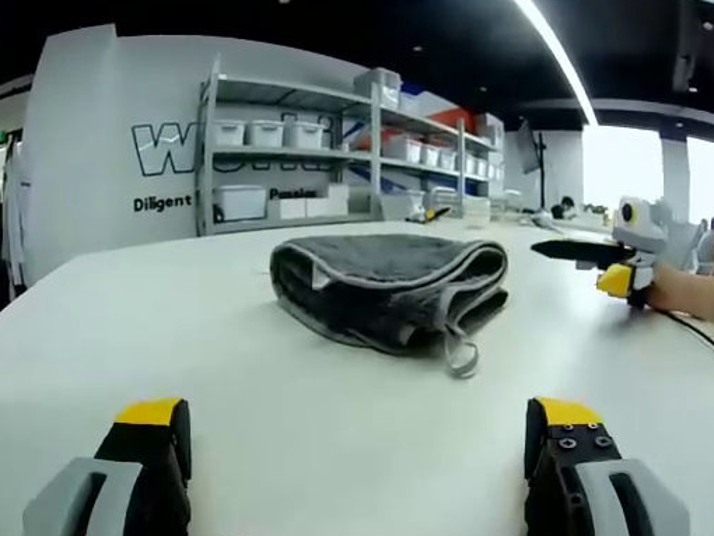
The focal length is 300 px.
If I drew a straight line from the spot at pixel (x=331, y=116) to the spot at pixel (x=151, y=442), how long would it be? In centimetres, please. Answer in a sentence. The distance from the spot at pixel (x=331, y=116) to the spot at pixel (x=151, y=442) is 336.0 centimetres.
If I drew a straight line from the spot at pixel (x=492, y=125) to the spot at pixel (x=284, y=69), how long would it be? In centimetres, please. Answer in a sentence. The distance from the spot at pixel (x=492, y=125) to the spot at pixel (x=284, y=69) is 362.3 centimetres.
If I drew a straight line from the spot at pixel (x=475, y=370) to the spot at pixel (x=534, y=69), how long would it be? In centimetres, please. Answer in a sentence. The distance from the spot at pixel (x=475, y=370) to the spot at pixel (x=534, y=69) is 467.1 centimetres.
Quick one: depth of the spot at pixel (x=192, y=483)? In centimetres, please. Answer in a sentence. The camera is separated from the spot at pixel (x=192, y=483) by 8.4 centimetres.
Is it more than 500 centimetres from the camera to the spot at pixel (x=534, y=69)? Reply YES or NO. NO
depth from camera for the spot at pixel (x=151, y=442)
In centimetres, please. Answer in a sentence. The range from the camera to the spot at pixel (x=151, y=442) is 6.7 centimetres.
